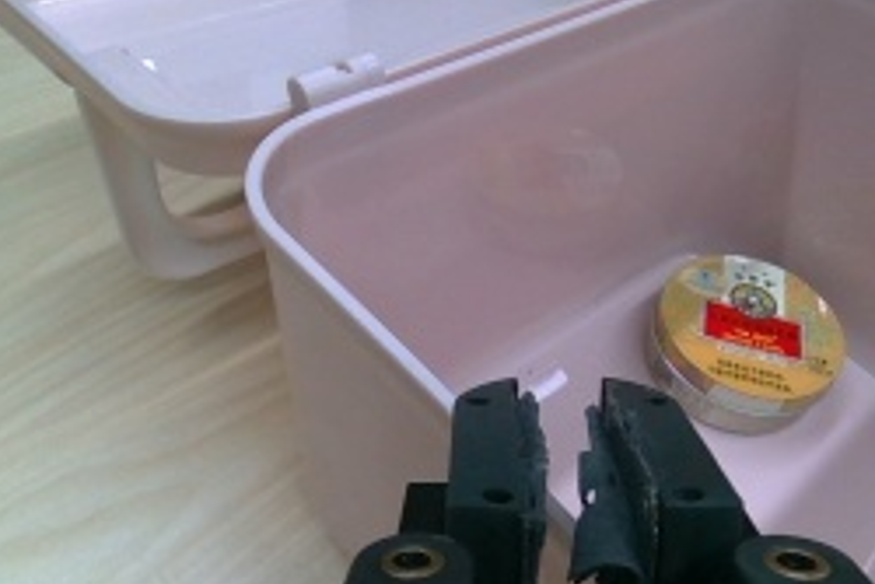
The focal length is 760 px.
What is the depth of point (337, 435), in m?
0.17
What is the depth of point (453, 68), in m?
0.17
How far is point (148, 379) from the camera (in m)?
0.26
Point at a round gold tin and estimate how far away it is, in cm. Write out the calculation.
Position in the image: (747, 354)
Edges: (673, 274), (807, 408)
Apparent span = √((807 − 673)² + (408 − 274)²) = 190 px
True span ≈ 6.9 cm
Distance from the camera = focal length × true span ÷ apparent span = 760 × 6.9 ÷ 190 = 27.6 cm
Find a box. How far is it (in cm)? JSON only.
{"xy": [824, 131], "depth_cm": 26.6}
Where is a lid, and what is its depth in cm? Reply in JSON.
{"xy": [194, 54], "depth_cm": 24.0}
